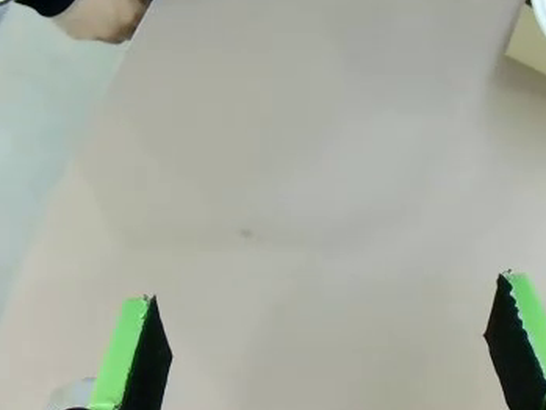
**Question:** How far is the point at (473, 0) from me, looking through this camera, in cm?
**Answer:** approx. 40.5 cm

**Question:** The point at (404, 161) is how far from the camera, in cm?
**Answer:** approx. 40.7 cm

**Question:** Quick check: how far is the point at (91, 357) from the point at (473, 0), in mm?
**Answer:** approx. 425 mm

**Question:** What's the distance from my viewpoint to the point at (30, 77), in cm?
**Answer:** approx. 157.1 cm

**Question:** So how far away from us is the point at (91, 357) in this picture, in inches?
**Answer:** approx. 17.8 in

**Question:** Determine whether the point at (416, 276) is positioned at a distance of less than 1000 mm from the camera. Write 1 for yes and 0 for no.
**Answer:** 1

